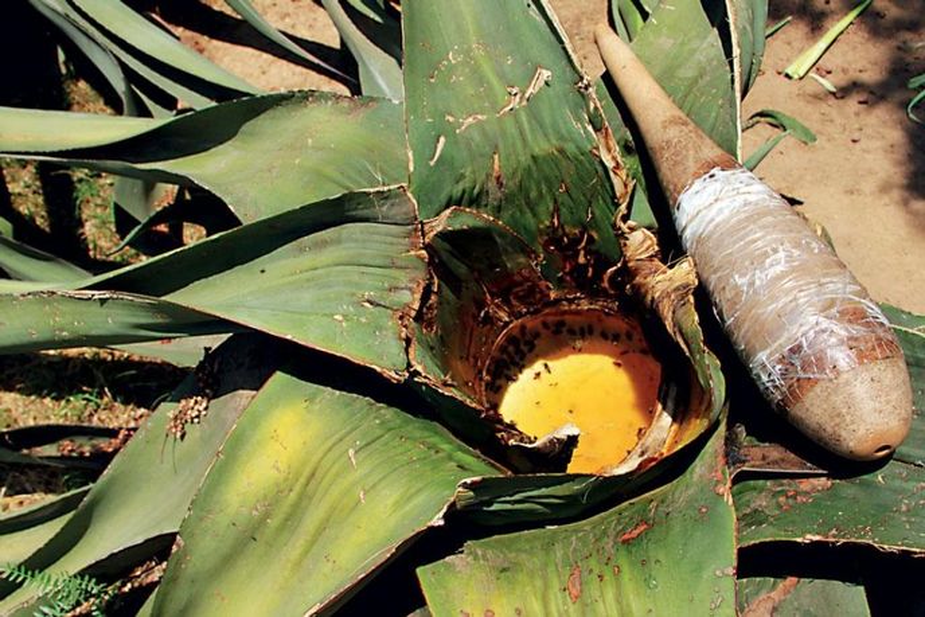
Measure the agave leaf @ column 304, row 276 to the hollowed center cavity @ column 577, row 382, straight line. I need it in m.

about 0.49 meters

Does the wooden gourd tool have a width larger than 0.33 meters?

no

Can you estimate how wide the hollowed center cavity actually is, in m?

about 0.22 meters

